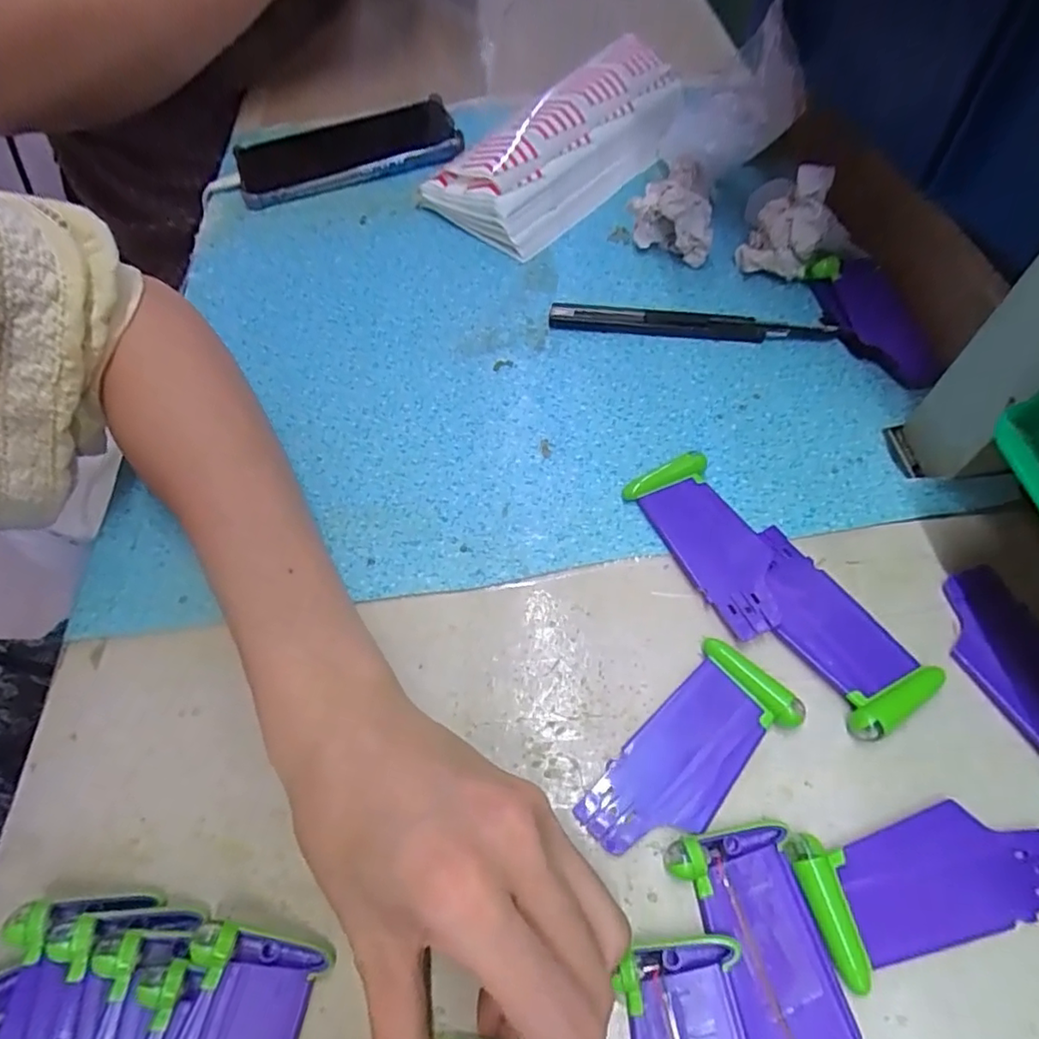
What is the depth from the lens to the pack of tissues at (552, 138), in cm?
43.7
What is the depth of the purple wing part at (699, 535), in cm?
27.0
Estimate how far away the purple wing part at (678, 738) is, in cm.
22.5
